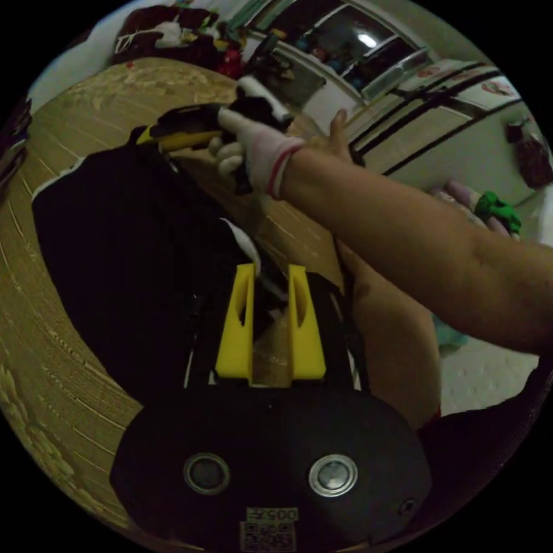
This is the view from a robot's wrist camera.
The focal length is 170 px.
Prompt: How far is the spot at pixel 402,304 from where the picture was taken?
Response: about 0.252m

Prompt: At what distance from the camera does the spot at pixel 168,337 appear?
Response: about 0.144m

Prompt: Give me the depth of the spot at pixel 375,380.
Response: about 0.211m

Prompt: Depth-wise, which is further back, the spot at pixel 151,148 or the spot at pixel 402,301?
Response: the spot at pixel 402,301

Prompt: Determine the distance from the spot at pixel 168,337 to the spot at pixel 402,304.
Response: about 0.347m

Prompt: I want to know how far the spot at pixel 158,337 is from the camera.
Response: about 0.138m

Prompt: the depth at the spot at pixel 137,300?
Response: about 0.134m

